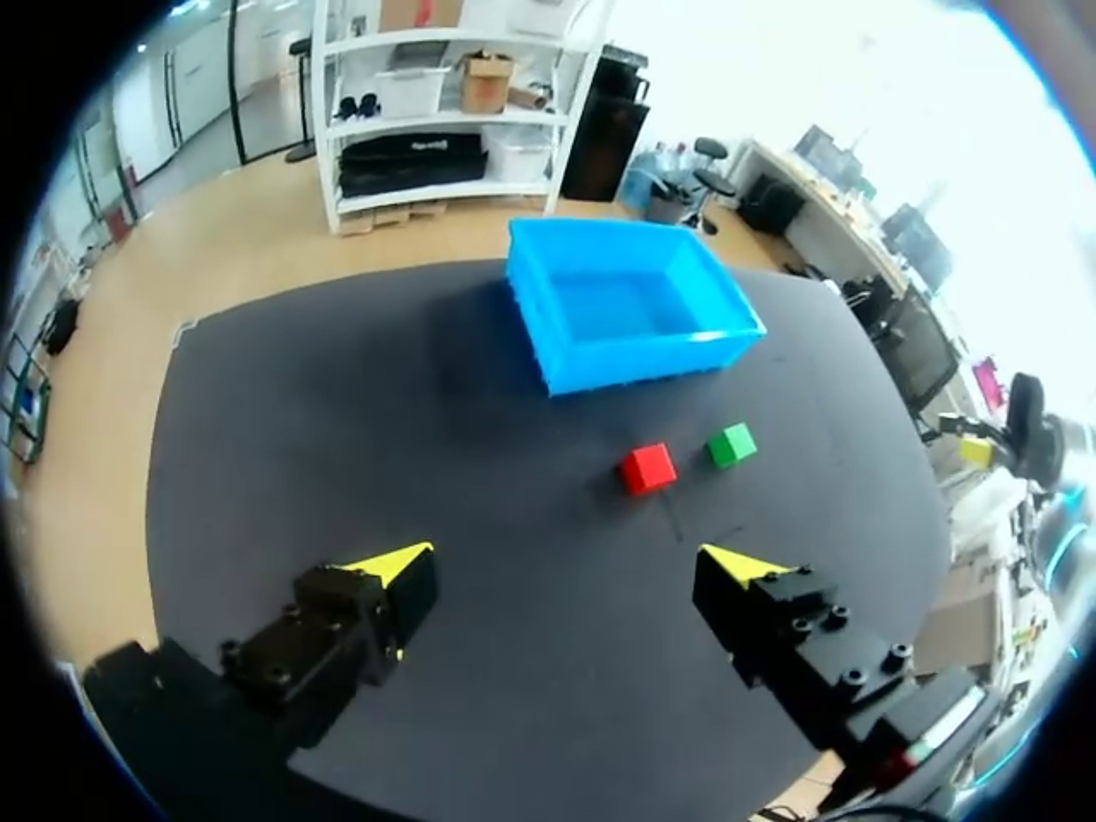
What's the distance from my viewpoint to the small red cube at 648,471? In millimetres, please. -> 265 mm
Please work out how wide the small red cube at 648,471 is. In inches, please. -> 1.5 in
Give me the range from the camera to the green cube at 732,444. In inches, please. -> 11.6 in
